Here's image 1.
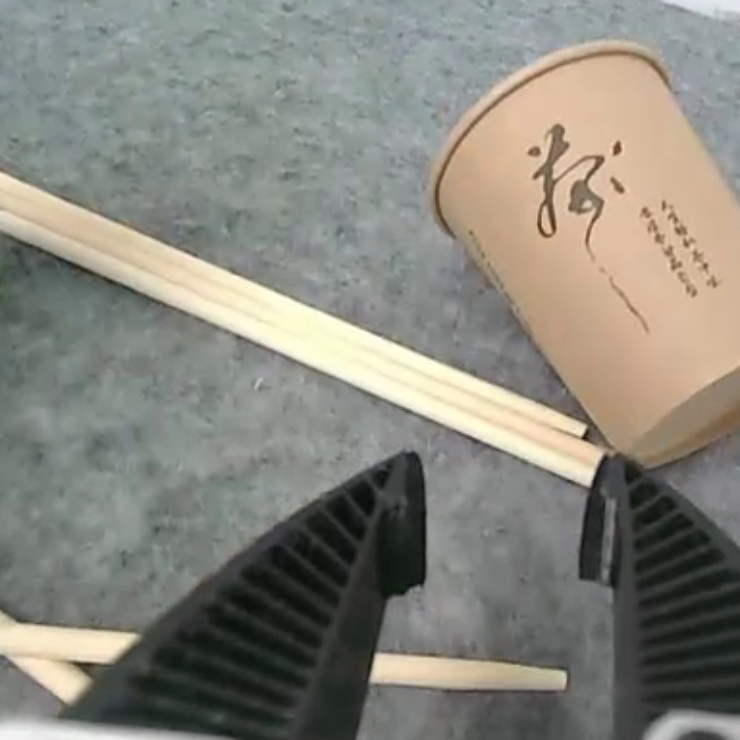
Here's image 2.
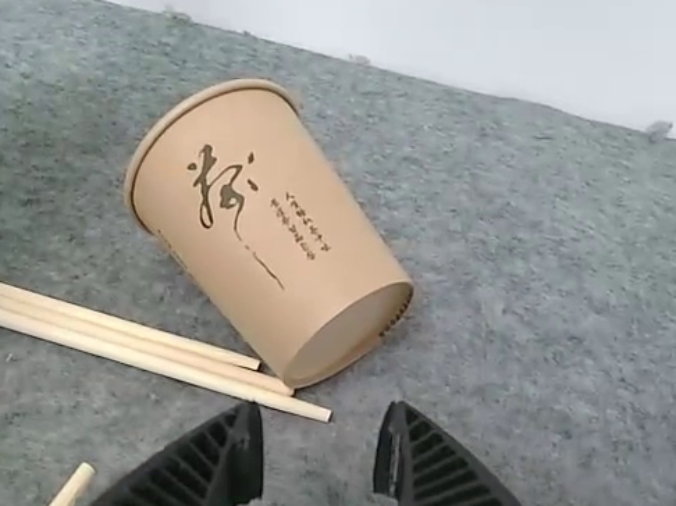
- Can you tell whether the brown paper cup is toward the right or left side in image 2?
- Left.
